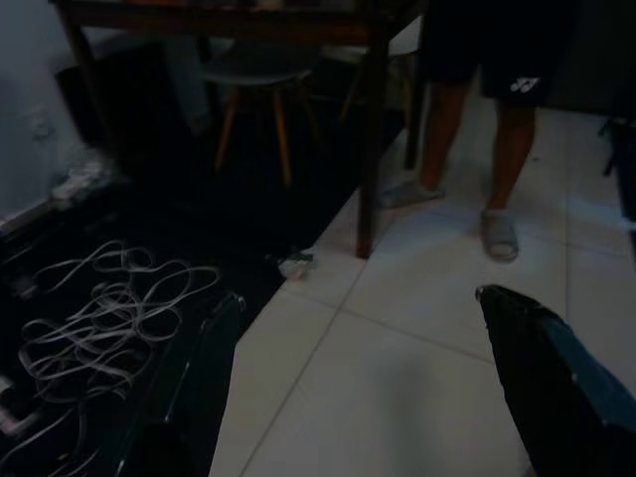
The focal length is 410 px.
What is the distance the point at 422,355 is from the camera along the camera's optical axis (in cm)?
95.0

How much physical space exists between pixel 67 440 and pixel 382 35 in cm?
103.8

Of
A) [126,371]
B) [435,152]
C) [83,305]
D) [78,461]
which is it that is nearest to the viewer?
[78,461]

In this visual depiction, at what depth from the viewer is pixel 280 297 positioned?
1.091 m

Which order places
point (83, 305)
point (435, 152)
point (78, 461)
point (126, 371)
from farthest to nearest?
point (435, 152)
point (83, 305)
point (126, 371)
point (78, 461)

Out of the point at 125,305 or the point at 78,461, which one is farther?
the point at 125,305

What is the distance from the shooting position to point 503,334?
0.311ft

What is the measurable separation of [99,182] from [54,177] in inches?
6.32

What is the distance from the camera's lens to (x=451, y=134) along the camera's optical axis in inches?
47.34

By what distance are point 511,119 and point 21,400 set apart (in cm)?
132.1

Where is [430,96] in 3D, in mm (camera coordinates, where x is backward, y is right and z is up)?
(-1164, 314, 416)

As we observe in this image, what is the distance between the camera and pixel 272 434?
0.829 m

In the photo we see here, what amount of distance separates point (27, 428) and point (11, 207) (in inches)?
27.88

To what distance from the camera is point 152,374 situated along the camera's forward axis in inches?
2.79

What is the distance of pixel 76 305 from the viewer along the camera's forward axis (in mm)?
1060

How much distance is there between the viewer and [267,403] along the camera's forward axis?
875 millimetres

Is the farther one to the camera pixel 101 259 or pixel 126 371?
pixel 101 259

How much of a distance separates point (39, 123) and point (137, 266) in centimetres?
54.1

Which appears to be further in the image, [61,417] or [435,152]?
[435,152]

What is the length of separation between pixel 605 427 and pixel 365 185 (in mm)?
997

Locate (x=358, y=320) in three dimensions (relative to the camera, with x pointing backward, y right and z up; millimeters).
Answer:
(-1029, 92, -203)

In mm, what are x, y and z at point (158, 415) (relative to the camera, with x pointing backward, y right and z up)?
(-64, -26, -28)

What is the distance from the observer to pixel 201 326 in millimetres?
84
